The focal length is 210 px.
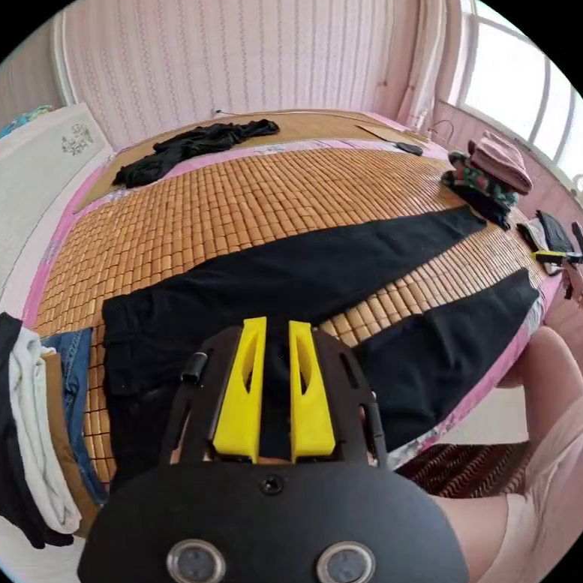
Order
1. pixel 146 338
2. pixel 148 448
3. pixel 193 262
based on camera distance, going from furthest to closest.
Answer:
pixel 193 262 → pixel 146 338 → pixel 148 448

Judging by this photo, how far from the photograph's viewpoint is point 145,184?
81.4cm

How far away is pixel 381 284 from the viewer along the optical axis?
1.534 feet

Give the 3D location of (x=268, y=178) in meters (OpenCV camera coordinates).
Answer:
(-0.085, -0.438, 0.757)

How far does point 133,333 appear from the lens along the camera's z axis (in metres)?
0.35

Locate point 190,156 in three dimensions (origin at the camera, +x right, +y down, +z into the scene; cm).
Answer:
(-51.9, -73.8, 93.7)

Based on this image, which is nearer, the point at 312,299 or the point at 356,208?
the point at 312,299

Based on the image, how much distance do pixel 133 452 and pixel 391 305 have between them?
59.7 centimetres

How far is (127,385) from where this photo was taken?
0.29 metres

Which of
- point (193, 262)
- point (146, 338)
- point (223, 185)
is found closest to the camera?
point (146, 338)

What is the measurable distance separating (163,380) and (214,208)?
21.28 inches

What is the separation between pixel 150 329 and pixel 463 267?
85.0cm

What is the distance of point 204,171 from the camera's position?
0.83 m

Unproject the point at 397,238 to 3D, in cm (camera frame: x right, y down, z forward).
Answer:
(30.4, -15.9, 56.5)

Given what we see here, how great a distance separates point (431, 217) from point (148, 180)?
1225 millimetres

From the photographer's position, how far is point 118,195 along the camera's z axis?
31.12 inches

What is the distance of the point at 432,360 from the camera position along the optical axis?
1.166 ft

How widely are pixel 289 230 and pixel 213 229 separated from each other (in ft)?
0.71

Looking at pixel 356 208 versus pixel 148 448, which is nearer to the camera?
pixel 148 448

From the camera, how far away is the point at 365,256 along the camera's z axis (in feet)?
1.67

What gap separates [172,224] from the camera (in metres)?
0.60

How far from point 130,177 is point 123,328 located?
0.91 meters
